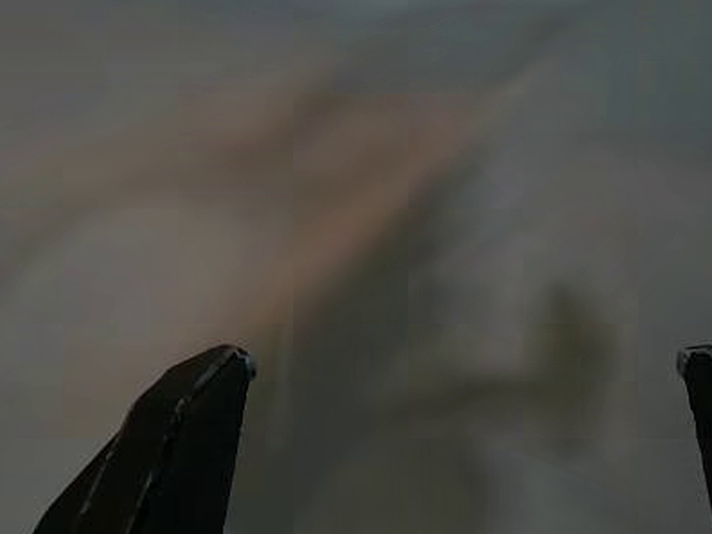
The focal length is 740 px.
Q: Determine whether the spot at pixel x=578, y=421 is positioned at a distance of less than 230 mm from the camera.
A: Yes.
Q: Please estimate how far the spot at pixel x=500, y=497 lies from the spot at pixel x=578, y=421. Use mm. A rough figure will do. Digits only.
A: 25
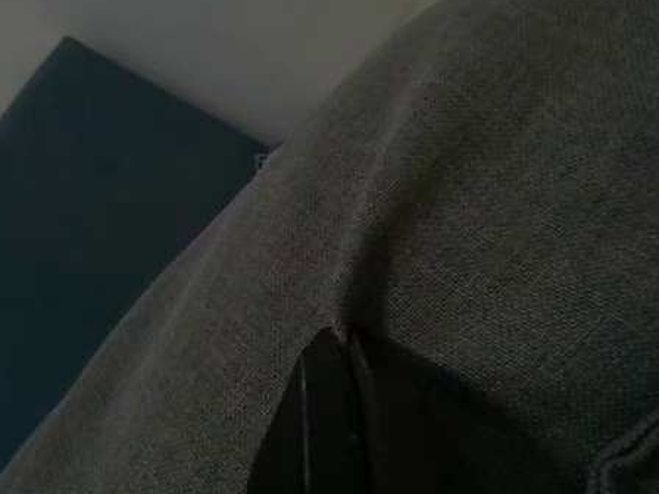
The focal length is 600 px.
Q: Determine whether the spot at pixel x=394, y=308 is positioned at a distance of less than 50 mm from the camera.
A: No.
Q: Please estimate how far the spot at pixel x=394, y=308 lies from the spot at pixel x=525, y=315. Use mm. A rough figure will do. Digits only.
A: 22
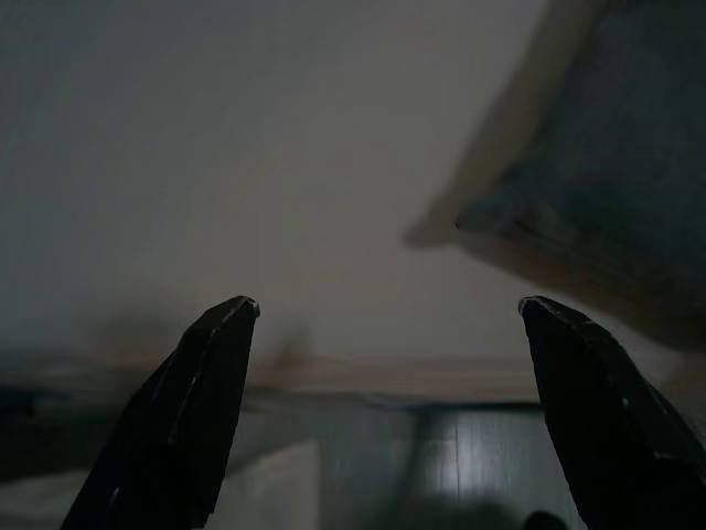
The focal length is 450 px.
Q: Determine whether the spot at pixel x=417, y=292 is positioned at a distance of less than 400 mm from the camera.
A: Yes.
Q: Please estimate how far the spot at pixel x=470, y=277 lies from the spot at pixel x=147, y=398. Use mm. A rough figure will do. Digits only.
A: 237
